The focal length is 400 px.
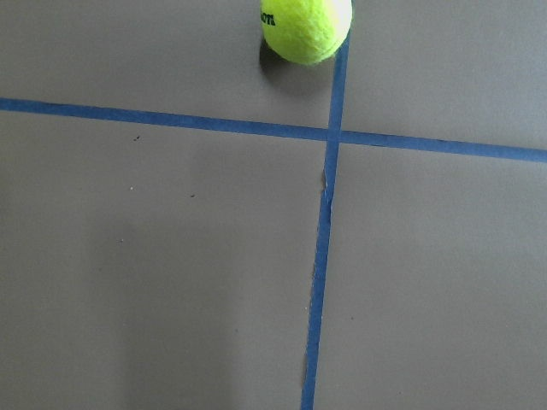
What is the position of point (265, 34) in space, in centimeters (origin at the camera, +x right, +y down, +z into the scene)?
(-0.7, -12.3, 28.6)

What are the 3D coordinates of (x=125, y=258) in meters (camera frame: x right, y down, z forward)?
(-0.122, 0.045, 0.322)

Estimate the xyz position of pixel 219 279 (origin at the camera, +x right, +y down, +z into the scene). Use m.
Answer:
(-0.045, 0.062, 0.323)

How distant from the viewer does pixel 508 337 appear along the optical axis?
1.062 feet

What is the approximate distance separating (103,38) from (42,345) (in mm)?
257

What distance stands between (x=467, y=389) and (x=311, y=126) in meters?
0.25

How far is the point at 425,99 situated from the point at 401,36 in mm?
55

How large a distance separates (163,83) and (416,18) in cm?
21.3

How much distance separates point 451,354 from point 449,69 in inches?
9.20

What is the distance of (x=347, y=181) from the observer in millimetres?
323

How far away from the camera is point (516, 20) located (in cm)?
32.2

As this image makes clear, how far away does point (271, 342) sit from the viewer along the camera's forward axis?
0.32m

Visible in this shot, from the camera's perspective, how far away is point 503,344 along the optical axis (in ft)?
1.06

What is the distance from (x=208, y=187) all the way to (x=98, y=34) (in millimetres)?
154

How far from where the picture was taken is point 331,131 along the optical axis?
1.058ft

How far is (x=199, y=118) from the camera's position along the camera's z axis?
0.32 meters

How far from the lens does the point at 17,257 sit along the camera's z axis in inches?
12.68

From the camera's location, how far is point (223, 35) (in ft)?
1.06
